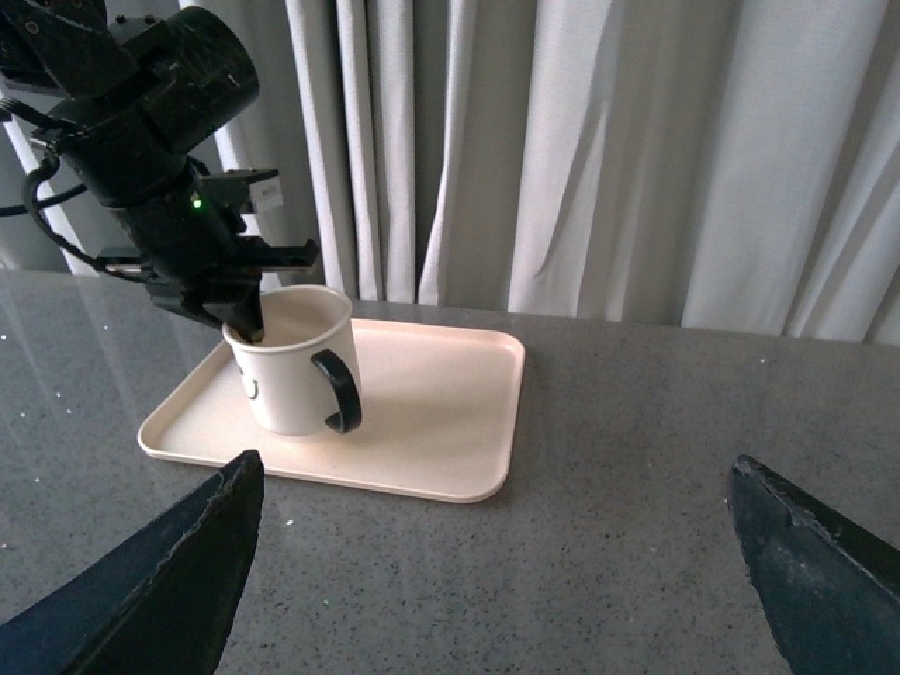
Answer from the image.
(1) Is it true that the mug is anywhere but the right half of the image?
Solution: yes
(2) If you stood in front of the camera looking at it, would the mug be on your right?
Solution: yes
